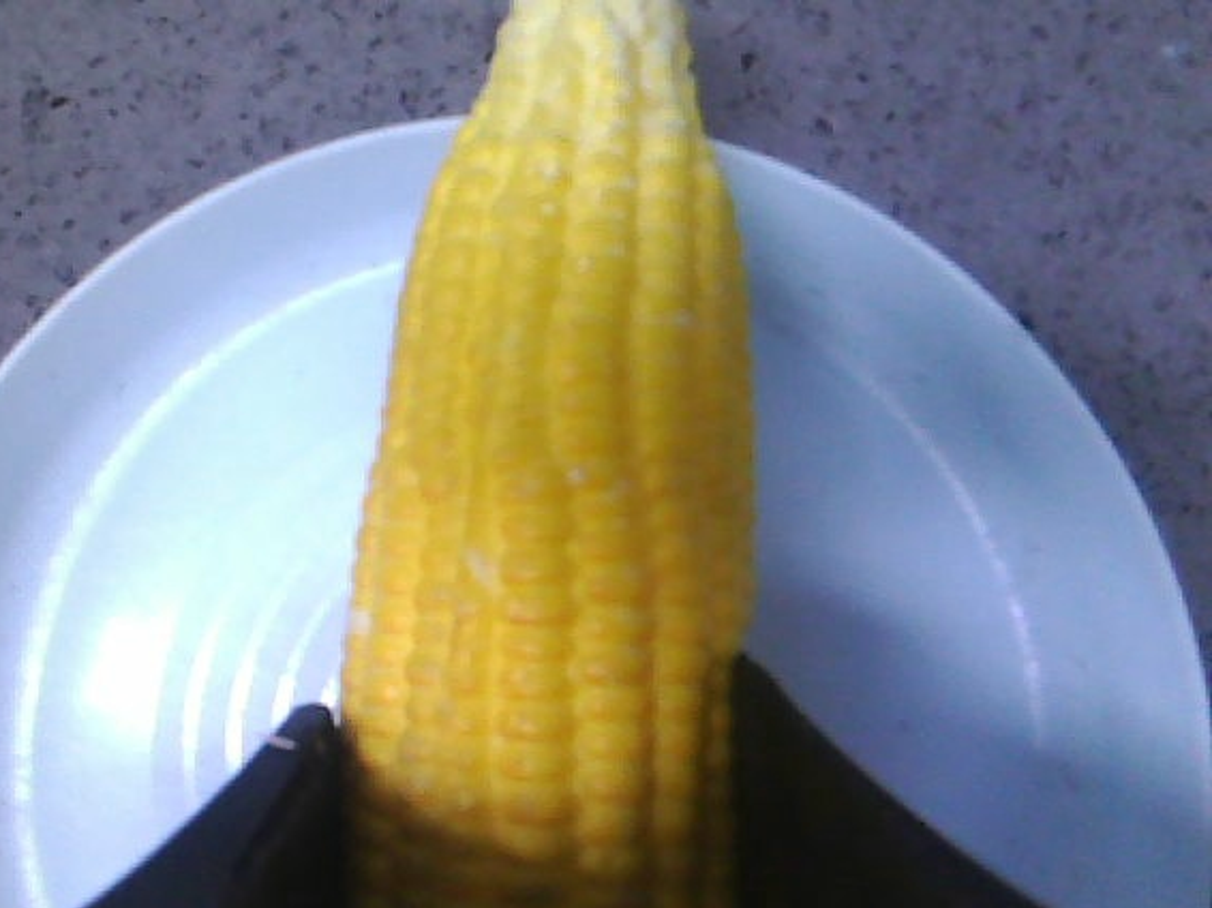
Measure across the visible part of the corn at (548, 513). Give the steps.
True size ≈ 4.3 cm
Endpoints: (365, 513), (754, 513)
Size in pixels = 754 − 365 = 389 px
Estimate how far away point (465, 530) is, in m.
0.106
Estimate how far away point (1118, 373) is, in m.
0.164
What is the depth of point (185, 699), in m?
0.164
